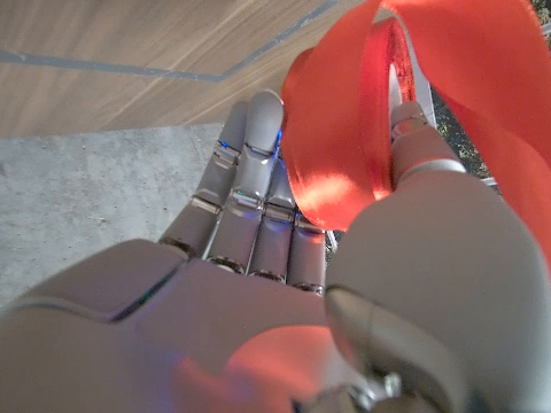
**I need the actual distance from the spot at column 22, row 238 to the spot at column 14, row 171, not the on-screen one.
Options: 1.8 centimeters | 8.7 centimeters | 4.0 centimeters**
8.7 centimeters

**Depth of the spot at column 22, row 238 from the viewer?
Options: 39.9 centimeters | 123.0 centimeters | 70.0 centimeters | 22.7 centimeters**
39.9 centimeters

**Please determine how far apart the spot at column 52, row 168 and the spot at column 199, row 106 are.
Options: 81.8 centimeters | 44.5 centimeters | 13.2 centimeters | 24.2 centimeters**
24.2 centimeters

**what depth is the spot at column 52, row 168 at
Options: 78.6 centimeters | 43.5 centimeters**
43.5 centimeters

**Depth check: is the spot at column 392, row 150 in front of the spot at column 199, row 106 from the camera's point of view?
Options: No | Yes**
Yes

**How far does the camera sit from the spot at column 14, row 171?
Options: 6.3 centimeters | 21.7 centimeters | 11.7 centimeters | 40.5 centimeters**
40.5 centimeters

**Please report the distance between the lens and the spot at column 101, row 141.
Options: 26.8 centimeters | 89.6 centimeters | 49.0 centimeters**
49.0 centimeters

